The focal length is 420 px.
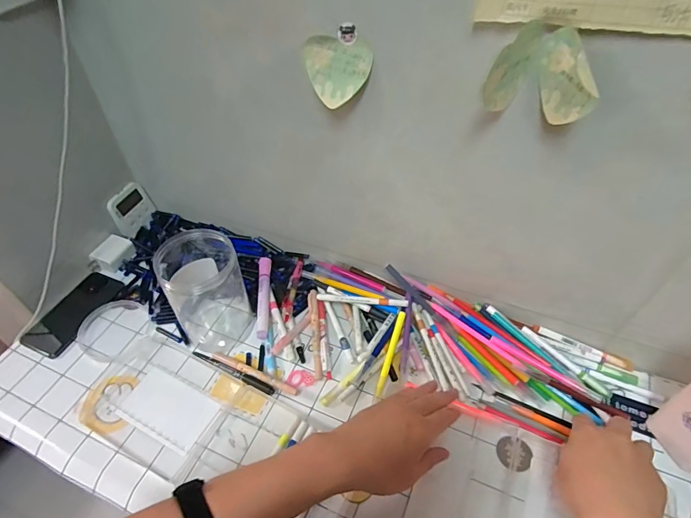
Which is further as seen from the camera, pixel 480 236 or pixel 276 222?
pixel 276 222

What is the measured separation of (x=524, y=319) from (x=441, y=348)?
0.12 meters

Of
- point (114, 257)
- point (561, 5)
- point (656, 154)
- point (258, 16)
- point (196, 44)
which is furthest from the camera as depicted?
point (114, 257)

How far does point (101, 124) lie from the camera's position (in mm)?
653

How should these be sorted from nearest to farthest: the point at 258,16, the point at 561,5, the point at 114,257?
the point at 561,5 → the point at 258,16 → the point at 114,257

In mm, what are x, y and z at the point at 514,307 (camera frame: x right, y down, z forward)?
(232, 68, 578)

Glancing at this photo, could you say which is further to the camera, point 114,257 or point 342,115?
point 114,257

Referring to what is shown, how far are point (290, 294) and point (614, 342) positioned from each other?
450 mm

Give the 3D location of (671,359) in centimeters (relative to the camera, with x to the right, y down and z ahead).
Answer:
(42.2, 13.2, 54.8)

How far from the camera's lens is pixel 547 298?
54.0cm

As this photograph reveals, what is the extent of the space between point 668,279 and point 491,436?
0.27m

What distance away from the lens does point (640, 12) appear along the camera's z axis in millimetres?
330

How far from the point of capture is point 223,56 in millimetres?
512

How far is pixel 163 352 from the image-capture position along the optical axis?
0.58m

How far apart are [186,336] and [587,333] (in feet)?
1.82

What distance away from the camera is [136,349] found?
0.58m

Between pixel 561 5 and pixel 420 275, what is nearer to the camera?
pixel 561 5

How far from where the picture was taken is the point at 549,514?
17.34 inches

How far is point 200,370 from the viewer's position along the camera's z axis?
558 mm

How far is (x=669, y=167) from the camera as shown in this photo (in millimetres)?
389

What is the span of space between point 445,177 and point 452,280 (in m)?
0.16

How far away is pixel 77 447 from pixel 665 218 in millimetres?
698

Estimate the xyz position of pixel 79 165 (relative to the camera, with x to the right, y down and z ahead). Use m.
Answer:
(-0.409, -0.142, 0.634)
